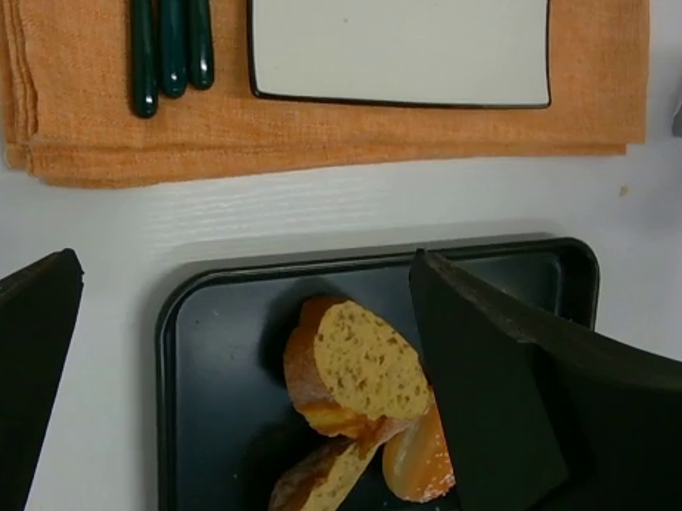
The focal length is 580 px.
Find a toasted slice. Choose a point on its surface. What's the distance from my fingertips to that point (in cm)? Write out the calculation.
Where the fingertips would meet: pixel (243, 263), depth ≈ 14.9 cm
Toasted slice: pixel (357, 383), depth ≈ 35.7 cm
Ahead = object depth − fingertip depth = 35.7 − 14.9 = 20.8 cm
Right of the fingertips ≈ 6.1 cm
Down from the fingertips ≈ 10.0 cm
Straight-line distance = √(ahead² + right² + down²) = √(20.8² + 6.1² + 10.0²) = 23.9 cm
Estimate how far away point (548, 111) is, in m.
0.408
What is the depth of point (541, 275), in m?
0.452
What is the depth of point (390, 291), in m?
0.401
